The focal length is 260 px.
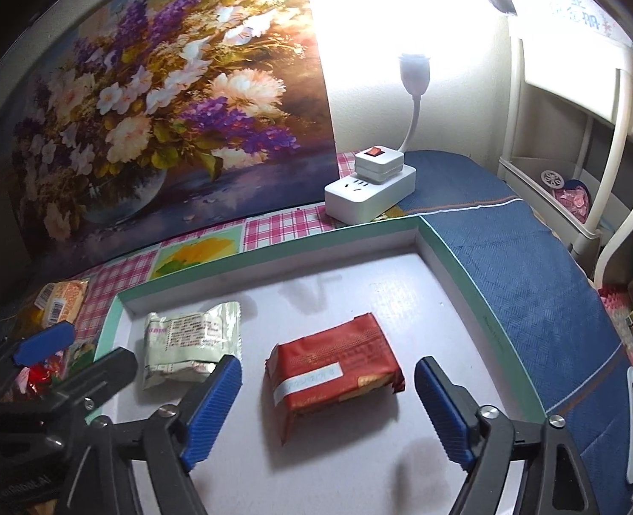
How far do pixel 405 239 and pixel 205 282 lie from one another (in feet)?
0.584

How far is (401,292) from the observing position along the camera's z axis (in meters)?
0.191

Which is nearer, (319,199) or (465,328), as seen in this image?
(465,328)

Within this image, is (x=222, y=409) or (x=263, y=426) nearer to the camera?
(x=222, y=409)

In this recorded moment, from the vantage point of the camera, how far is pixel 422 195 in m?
0.291

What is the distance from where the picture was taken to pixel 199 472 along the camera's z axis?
0.357ft

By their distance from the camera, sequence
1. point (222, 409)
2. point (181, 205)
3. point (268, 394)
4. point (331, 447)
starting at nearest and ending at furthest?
point (222, 409)
point (331, 447)
point (268, 394)
point (181, 205)

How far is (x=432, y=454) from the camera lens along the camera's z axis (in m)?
0.104

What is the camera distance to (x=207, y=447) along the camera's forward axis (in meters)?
0.066

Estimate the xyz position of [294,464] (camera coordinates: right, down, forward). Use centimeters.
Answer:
(-1.3, 11.5, 11.2)

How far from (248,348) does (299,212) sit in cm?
17.0

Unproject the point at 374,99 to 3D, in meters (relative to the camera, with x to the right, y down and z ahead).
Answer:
(0.087, -0.249, 0.348)

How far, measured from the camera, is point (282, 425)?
0.119 m

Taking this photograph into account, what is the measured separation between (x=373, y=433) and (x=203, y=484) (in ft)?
0.367

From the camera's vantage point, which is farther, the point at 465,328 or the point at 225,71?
the point at 225,71

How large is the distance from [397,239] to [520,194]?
30.6 centimetres

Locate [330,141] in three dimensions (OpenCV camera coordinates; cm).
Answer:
(1.5, -13.0, 27.1)

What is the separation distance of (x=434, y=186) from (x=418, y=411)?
0.894 ft

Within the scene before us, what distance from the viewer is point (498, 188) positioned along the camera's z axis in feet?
0.948

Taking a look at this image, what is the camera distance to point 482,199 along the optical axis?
27.4 centimetres

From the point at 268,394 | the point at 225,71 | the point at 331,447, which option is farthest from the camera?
the point at 225,71

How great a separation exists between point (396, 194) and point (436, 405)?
23.5 cm

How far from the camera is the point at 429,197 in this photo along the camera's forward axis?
287 millimetres
